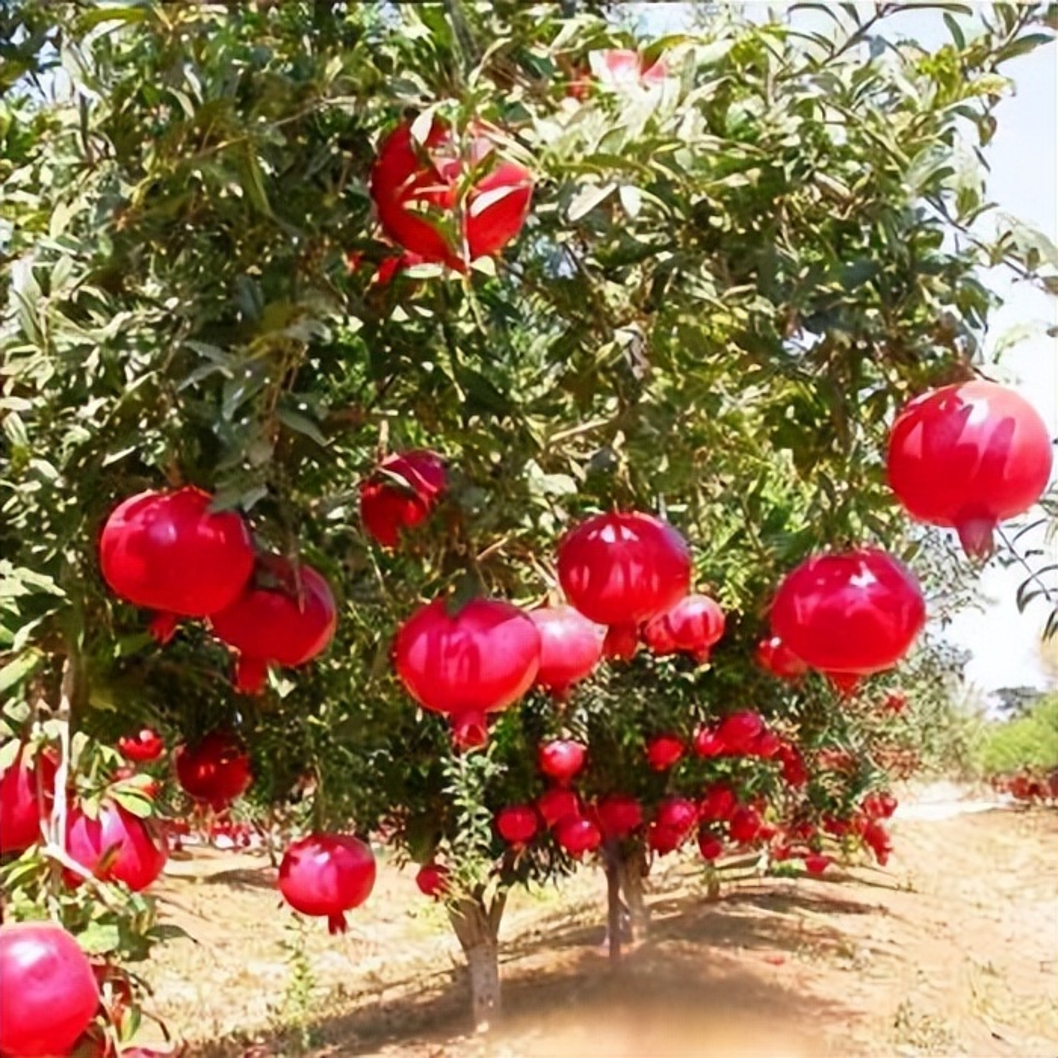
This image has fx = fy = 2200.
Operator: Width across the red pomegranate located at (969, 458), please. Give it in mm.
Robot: 111 mm
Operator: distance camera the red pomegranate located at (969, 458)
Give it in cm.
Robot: 146.0 cm
